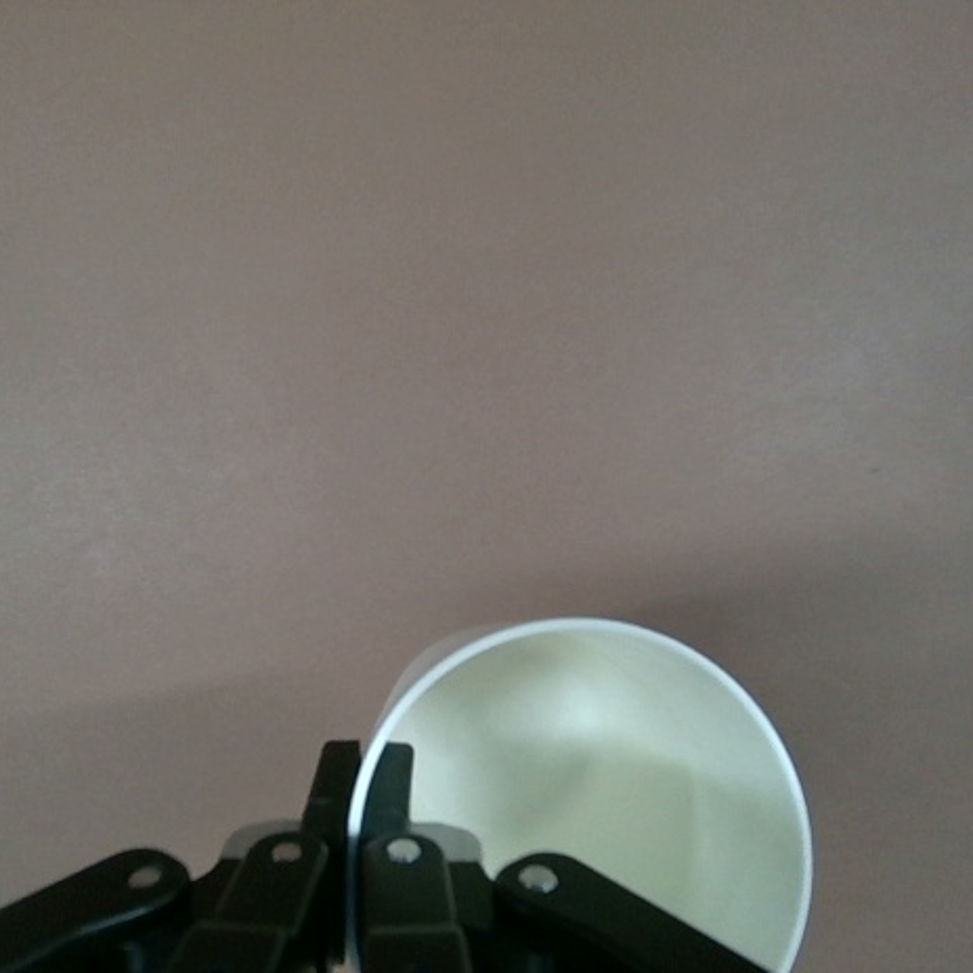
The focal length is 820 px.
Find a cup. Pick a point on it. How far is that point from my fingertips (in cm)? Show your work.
Where the fingertips would meet: pixel (364, 819), depth ≈ 16.4 cm
Cup: pixel (588, 739), depth ≈ 20.4 cm
Ahead = object depth - fingertip depth = 20.4 - 16.4 = 4.0 cm
Right of the fingertips ≈ 5.4 cm
Down from the fingertips ≈ -0.5 cm
Total distance = sqrt(ahead^2 + right^2 + down^2) = sqrt(4.0^2 + 5.4^2 + (-0.5)^2) = 6.7 cm
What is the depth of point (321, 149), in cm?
35.8
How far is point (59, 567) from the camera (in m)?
0.351
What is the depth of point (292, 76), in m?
0.359
